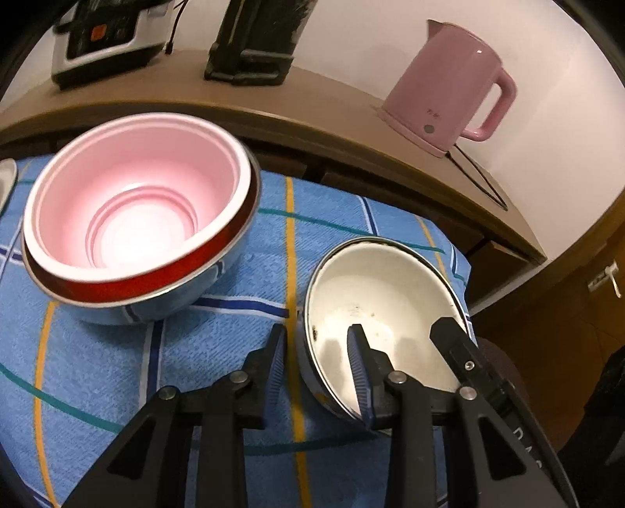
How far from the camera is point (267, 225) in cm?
16.9

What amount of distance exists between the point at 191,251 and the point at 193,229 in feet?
0.21

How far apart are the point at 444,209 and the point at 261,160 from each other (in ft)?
0.83

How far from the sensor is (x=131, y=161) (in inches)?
4.11

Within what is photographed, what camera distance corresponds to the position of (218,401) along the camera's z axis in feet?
0.21

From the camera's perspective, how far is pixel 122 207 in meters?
0.11

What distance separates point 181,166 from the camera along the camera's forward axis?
4.71 inches

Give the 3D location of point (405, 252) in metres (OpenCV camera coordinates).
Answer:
(0.055, -0.010, 0.138)

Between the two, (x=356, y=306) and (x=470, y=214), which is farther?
(x=470, y=214)

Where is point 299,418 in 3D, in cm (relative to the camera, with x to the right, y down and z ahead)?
(-0.8, 7.9, 10.8)

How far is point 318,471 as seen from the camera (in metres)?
0.09

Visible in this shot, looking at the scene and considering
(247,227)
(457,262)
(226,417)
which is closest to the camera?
(226,417)

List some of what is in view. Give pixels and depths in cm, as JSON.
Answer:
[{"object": "pink kettle", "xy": [449, 90], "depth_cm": 24.0}, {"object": "wooden counter", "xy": [331, 113], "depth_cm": 24.5}, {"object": "blue checked cloth", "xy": [218, 344], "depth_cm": 11.4}, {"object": "red-rimmed metal bowl", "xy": [164, 278], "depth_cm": 6.3}, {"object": "pink bowl", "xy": [136, 195], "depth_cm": 11.5}, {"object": "white enamel bowl", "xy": [382, 297], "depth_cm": 15.1}]

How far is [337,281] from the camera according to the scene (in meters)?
0.14

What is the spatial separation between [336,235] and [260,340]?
0.10 m

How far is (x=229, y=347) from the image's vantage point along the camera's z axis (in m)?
0.12

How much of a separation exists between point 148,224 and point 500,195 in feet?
2.38

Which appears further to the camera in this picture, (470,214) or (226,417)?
(470,214)
